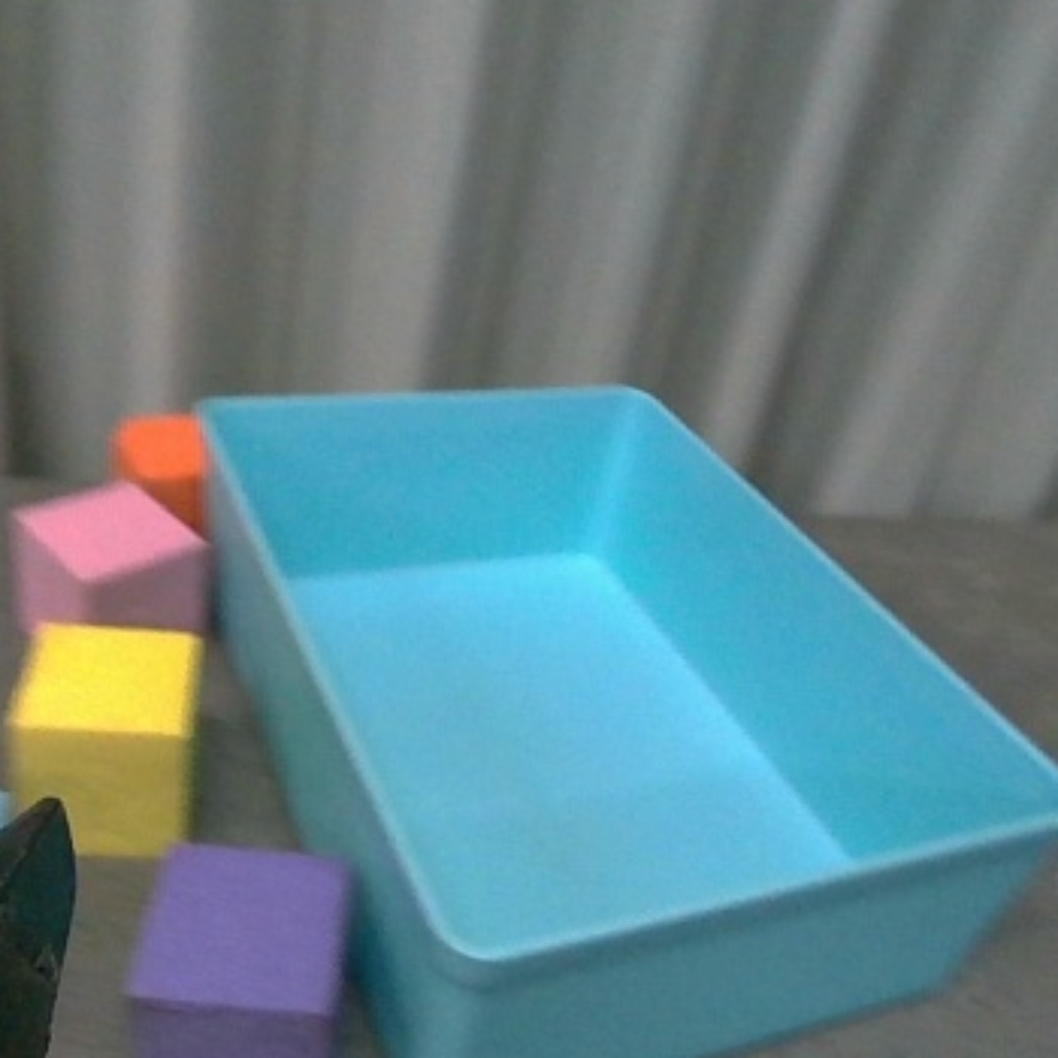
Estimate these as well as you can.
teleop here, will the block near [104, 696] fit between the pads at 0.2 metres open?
Yes
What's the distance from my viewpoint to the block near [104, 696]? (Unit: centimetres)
Close to 43.0 centimetres.
